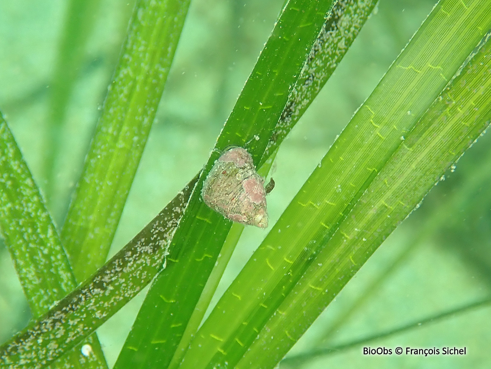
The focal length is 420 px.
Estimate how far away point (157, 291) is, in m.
0.055
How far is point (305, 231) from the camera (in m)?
0.057
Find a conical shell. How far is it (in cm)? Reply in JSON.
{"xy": [236, 189], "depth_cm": 5.6}
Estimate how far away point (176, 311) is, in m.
0.055
